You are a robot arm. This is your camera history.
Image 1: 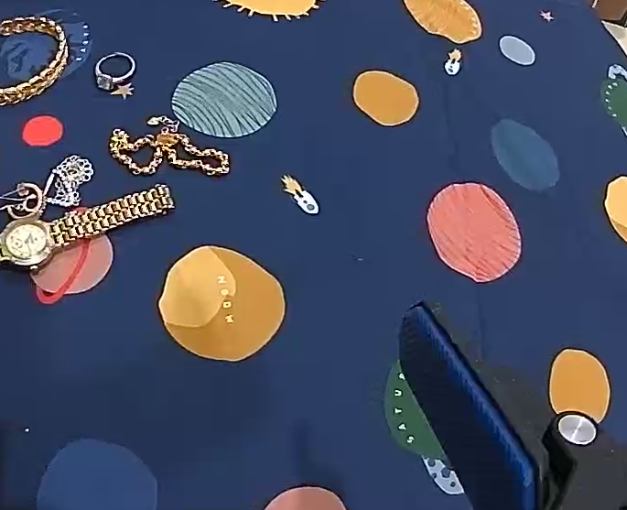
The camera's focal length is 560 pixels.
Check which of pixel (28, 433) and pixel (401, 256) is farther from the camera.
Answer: Pixel (401, 256).
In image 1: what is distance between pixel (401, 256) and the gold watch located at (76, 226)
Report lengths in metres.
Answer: 0.135 m.
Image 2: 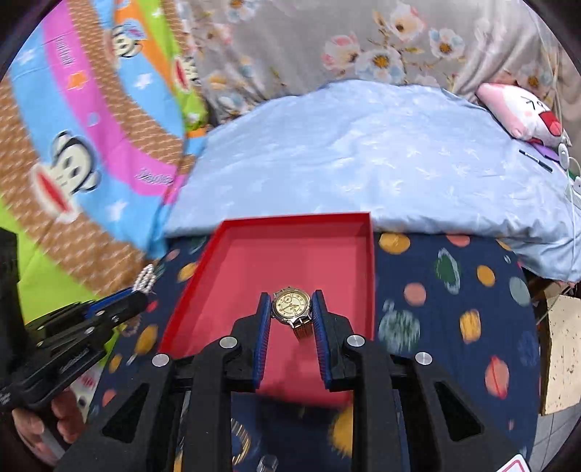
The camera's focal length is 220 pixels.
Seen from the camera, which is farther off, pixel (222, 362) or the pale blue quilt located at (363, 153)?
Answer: The pale blue quilt located at (363, 153).
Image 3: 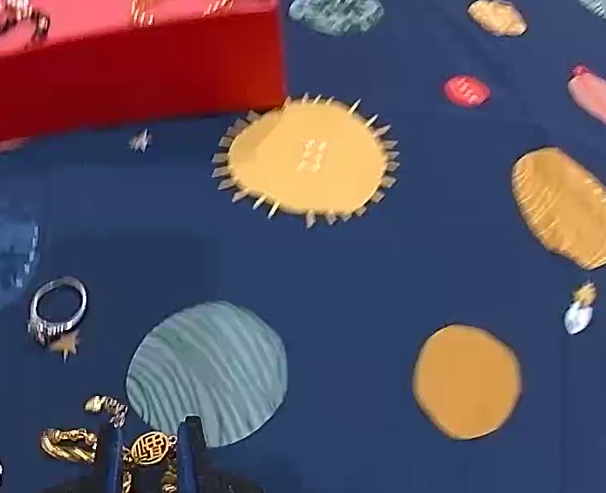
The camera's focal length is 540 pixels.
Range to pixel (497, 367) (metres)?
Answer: 0.160 m.
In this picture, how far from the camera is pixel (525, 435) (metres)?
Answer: 0.148 m.
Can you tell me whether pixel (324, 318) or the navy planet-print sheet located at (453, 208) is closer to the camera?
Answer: Pixel (324, 318).
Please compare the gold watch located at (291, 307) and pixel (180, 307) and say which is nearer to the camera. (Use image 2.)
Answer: The gold watch located at (291, 307).
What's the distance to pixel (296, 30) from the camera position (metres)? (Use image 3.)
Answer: 0.269 m.
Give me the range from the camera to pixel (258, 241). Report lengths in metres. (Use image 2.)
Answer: 0.376 m.
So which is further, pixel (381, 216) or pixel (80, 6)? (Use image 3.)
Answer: Pixel (80, 6).
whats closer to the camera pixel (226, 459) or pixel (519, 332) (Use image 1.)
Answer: Pixel (226, 459).
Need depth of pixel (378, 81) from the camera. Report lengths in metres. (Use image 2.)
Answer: 0.746 m.
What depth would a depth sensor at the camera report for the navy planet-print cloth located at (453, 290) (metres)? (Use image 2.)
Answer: 0.236 m.
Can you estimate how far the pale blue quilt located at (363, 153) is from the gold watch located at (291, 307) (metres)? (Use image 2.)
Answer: 0.427 m.
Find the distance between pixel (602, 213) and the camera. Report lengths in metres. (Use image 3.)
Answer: 0.200 m.
